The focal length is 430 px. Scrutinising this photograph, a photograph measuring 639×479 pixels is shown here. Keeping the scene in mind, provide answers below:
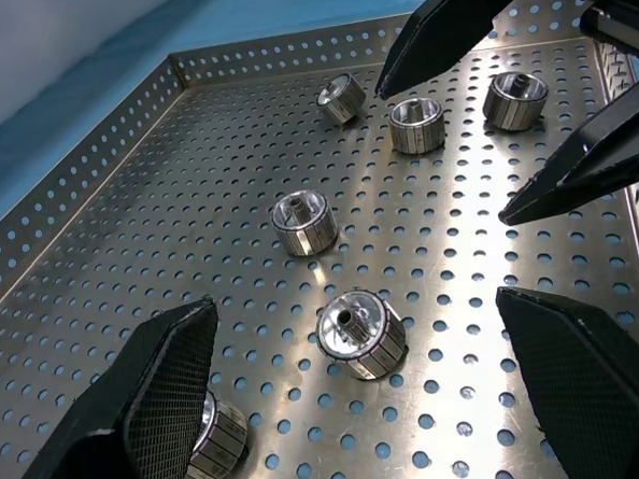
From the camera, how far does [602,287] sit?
0.186 metres

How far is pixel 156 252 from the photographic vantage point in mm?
290

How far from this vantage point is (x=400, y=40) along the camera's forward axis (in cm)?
17.2

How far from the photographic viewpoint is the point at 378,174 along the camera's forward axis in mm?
283

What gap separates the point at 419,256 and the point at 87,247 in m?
0.245

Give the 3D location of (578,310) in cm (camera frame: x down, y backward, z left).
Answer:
(1.3, -7.8, -4.9)

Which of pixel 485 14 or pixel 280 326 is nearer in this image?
pixel 485 14

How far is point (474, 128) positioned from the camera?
0.937ft

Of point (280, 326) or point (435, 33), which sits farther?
point (280, 326)

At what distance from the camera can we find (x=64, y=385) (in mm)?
232

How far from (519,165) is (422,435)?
169 millimetres

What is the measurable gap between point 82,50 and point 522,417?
0.773 m

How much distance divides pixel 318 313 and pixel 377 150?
0.452 ft

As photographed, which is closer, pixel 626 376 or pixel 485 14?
pixel 626 376

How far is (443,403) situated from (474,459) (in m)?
0.023

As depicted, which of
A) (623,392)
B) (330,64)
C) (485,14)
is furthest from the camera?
(330,64)

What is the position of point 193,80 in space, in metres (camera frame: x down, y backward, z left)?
(-0.175, -0.462, 0.139)

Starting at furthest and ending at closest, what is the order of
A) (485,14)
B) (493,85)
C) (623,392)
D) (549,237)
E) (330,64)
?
(330,64) → (493,85) → (549,237) → (485,14) → (623,392)

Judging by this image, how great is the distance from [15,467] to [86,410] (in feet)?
0.679

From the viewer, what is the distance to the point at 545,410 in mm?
83

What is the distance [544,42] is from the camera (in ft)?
1.078

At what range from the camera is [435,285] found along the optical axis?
0.210 m

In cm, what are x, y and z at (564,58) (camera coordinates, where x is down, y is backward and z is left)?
(-13.3, -30.8, -17.9)
